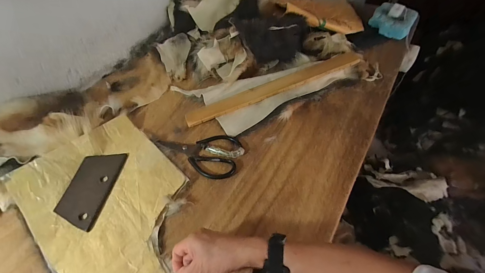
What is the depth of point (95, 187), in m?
0.53
